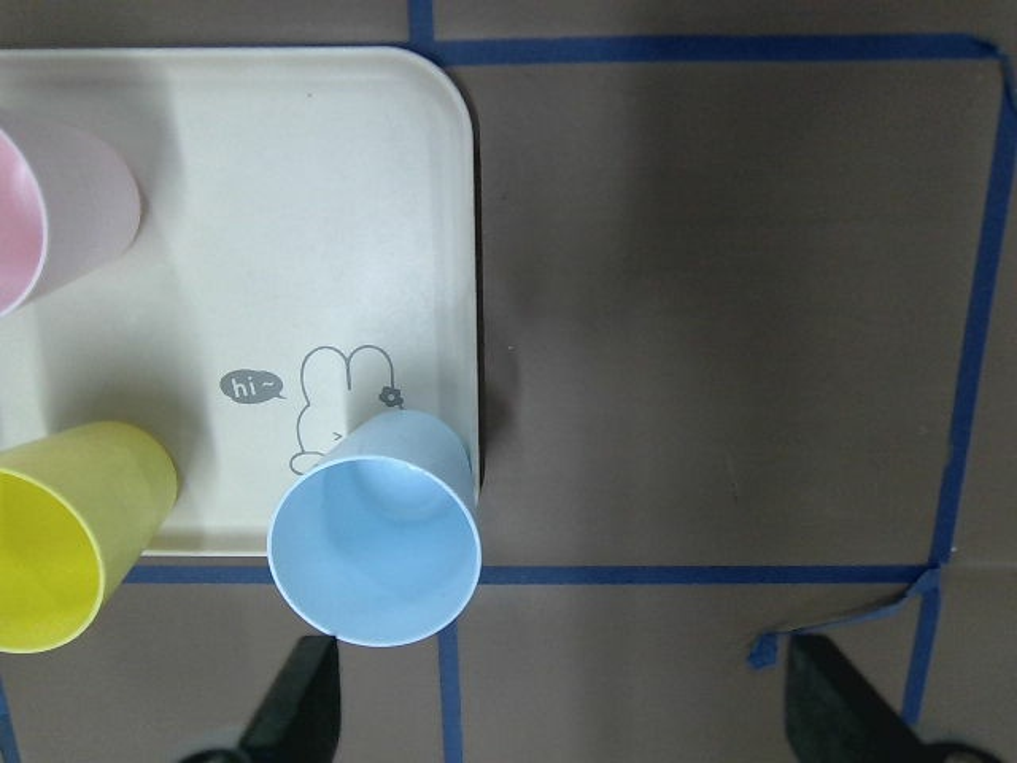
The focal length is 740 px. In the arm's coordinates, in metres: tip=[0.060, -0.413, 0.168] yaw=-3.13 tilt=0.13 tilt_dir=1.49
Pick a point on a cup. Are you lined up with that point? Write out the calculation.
Cup: at (372, 533)
Going straight down, the gripper lands at: (546, 413)
Gap right in the picture ≈ -0.078 m
Gap up in the picture ≈ -0.045 m
Picture right, in the arm's axes = (cos(yaw), sin(yaw)) = (cos(-3.13), sin(-3.13)) = (-1.000, -0.012)
Picture up, in the arm's axes = (-sin(yaw), cos(yaw)) = (0.012, -1.000)
Move = gap right × picture right + gap up × picture up = -0.078 × (-1.000, -0.012) + (-0.045) × (0.012, -1.000) = (0.077, 0.046) m
New position = tip + move = (0.060, -0.413) + (0.077, 0.046) = (0.137, -0.367) m
Distance to move = √(0.077² + 0.046²) = 0.090 m
Lined up (within 0.02 m)? 0.090 ≥ 0.02, so no
